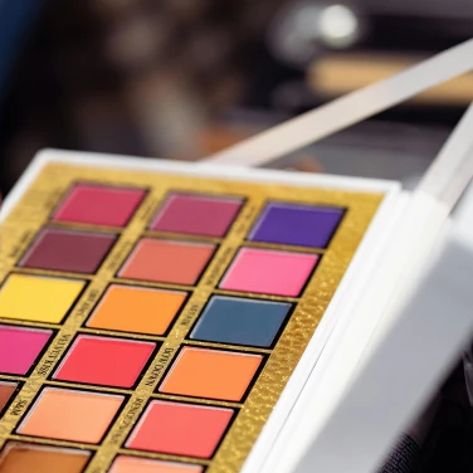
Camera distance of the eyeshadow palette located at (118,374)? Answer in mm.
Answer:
586 mm
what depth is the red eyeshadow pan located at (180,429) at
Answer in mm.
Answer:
567 mm
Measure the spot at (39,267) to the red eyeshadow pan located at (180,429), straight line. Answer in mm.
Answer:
88 mm
